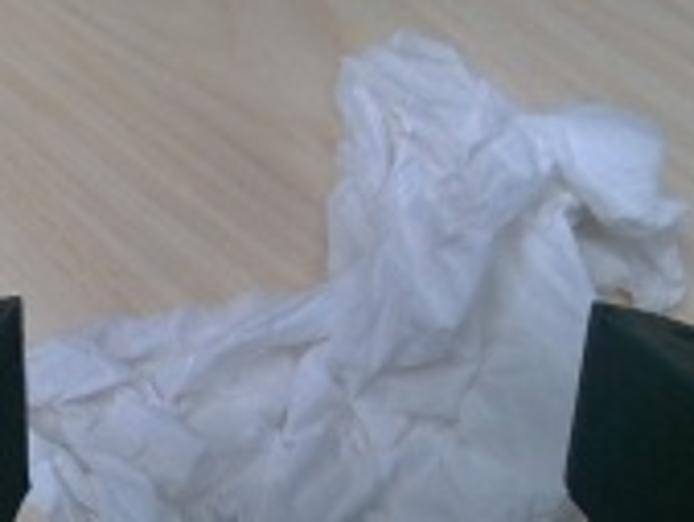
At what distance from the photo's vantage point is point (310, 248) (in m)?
0.164

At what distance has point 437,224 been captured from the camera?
0.495 ft

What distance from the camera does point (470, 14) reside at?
0.617ft

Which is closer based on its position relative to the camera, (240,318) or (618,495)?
(618,495)

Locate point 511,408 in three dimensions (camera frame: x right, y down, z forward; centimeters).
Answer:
(2.6, 2.4, 15.2)

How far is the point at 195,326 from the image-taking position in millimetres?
154

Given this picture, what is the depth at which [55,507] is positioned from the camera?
0.137 m

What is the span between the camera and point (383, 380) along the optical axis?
15.3 centimetres

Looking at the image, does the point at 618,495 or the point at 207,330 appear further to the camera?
the point at 207,330

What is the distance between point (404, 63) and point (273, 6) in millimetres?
32

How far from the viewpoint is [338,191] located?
165mm

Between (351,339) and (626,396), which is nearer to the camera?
(626,396)

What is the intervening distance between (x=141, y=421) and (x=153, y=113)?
6.3 cm

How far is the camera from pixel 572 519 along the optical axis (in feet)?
0.477

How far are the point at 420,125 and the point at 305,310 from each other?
0.130ft

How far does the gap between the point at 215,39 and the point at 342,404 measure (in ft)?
0.266

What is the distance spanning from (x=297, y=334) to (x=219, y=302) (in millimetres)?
15

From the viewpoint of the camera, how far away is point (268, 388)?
0.150 metres

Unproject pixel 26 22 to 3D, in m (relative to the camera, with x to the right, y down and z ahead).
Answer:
(-0.068, -0.051, 0.184)

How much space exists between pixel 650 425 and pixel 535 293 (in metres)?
0.068

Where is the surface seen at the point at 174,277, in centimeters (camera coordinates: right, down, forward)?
(-3.1, 0.3, 16.0)
